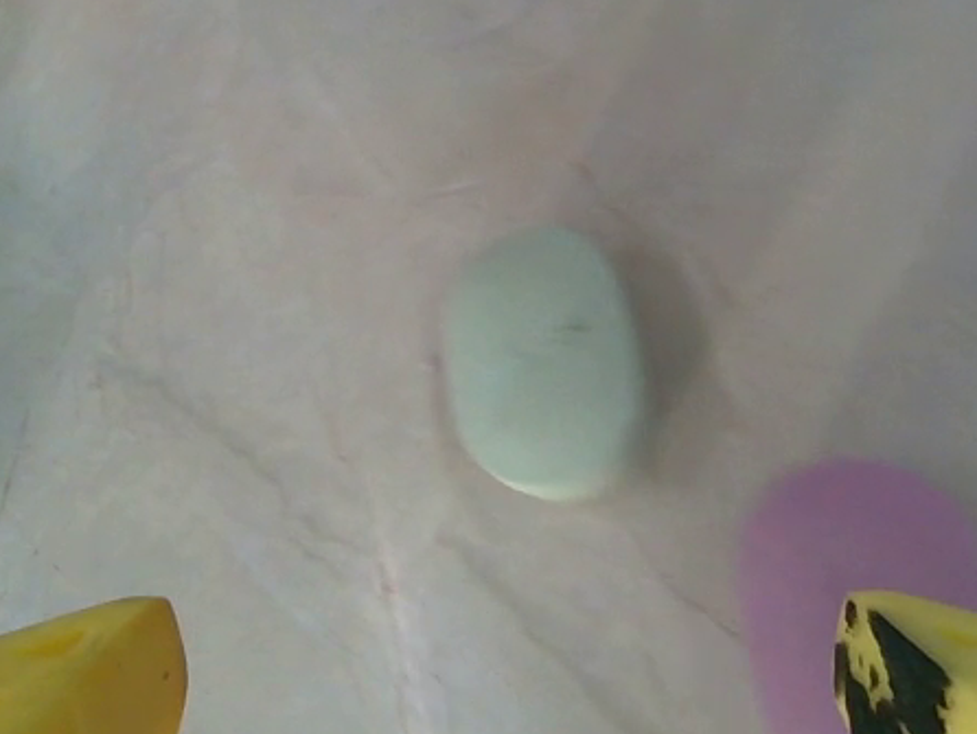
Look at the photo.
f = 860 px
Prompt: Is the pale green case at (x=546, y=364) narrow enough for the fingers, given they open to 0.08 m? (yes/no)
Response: yes

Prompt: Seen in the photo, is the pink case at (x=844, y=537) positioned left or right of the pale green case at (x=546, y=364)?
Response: right

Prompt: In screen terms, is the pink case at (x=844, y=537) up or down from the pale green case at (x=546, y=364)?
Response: down

